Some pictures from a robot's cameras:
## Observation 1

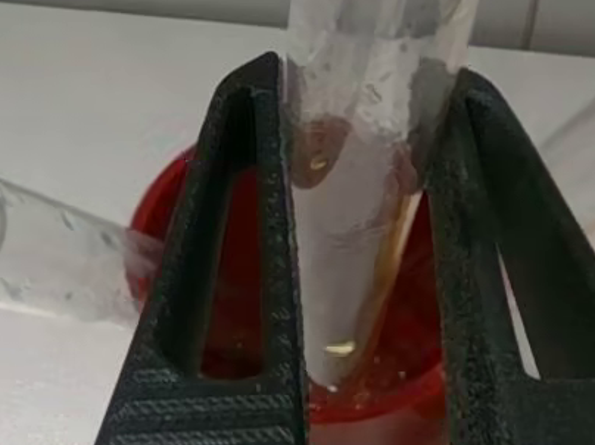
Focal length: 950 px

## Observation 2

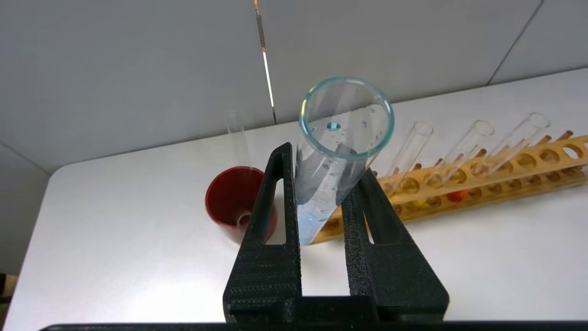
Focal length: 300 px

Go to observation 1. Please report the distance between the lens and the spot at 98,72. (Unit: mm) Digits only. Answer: 383
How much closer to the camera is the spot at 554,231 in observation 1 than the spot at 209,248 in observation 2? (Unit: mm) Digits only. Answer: 319
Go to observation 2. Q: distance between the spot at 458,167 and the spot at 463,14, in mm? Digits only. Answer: 224
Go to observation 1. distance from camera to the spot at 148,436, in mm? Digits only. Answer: 79
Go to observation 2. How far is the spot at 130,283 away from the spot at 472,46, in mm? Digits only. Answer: 615
